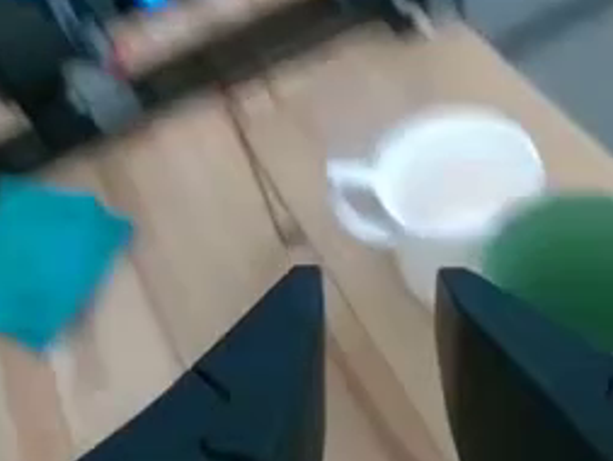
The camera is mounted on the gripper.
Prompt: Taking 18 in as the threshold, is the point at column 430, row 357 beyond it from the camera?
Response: Yes

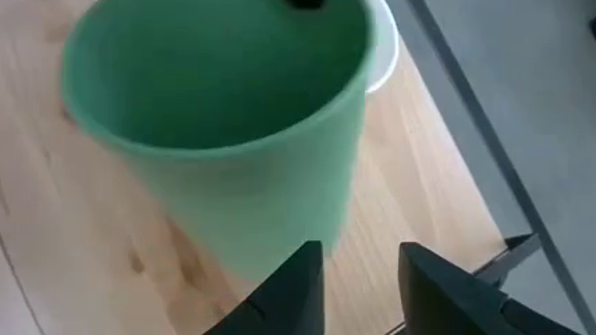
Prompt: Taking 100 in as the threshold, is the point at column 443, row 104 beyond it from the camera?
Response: No

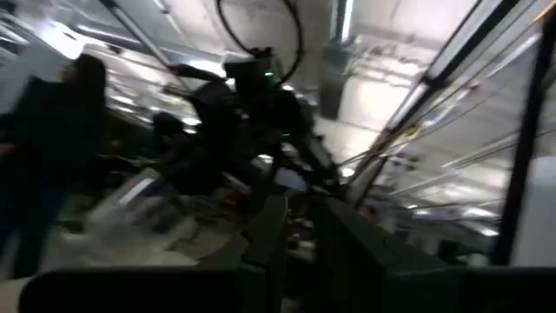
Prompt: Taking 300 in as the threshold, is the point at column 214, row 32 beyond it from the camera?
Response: No

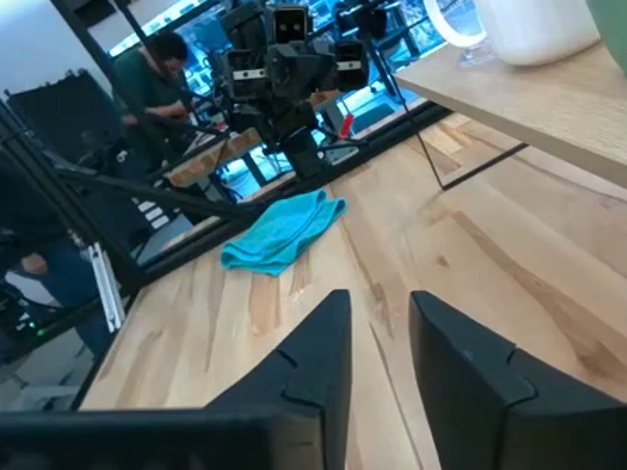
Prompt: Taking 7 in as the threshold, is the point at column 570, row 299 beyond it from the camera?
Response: Yes

